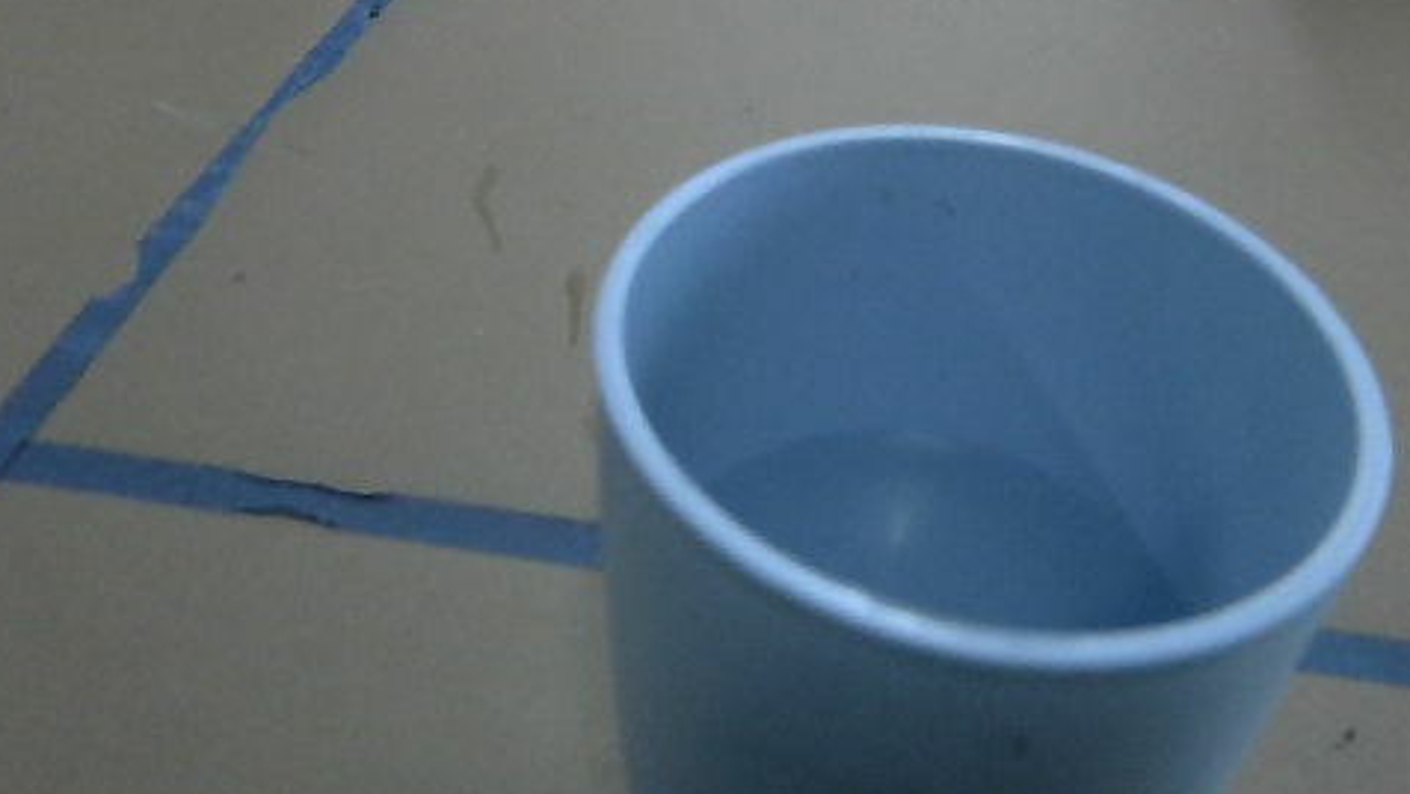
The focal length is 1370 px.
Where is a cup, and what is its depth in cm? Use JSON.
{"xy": [1002, 460], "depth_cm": 18.6}
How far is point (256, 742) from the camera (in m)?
0.208
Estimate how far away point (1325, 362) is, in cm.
14.2
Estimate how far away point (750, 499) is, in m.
0.187
